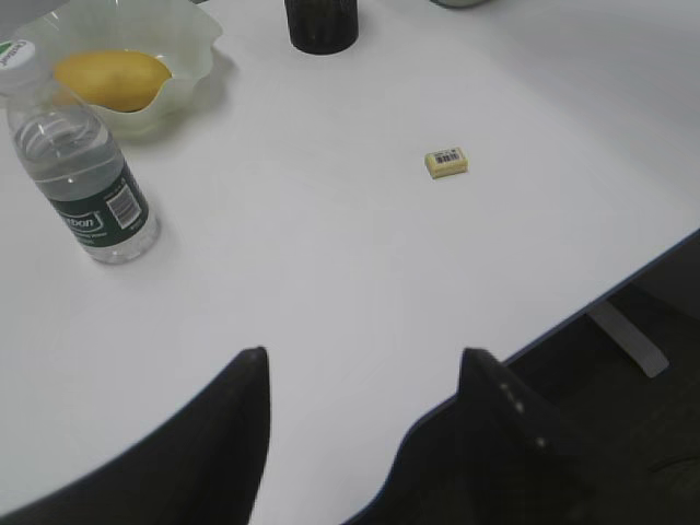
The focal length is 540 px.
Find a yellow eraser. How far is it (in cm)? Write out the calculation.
Pixel: (443, 163)
Opposite edges: (427, 167), (465, 158)
Apparent size = √((465 − 427)² + (167 − 158)²) = 39 px
True size ≈ 3.3 cm
Depth = focal length × true size ÷ apparent size = 540 × 3.3 ÷ 39 = 45.7 cm
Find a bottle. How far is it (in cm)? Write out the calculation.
Pixel: (67, 148)
Opposite edges: (31, 175), (105, 125)
Apparent size = √((105 − 31)² + (175 − 125)²) = 89 px
True size ≈ 5.6 cm
Depth = focal length × true size ÷ apparent size = 540 × 5.6 ÷ 89 = 34.0 cm
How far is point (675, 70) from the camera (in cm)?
54.9
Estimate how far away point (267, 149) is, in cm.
50.5
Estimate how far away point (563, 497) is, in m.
0.066
